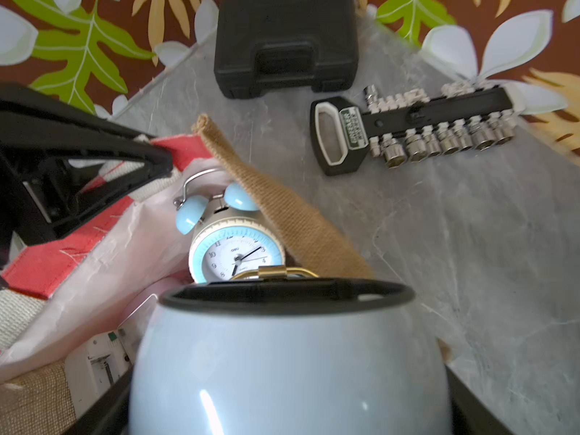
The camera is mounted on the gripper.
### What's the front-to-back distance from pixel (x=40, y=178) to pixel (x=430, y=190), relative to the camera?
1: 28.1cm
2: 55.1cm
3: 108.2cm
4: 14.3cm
1

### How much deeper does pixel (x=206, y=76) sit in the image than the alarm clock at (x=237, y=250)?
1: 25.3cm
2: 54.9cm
1

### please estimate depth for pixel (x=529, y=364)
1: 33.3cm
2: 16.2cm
1

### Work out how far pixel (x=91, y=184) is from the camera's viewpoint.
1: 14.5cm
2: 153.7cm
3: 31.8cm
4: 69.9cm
1

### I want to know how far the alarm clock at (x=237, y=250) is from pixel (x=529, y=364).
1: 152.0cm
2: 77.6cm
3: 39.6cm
3

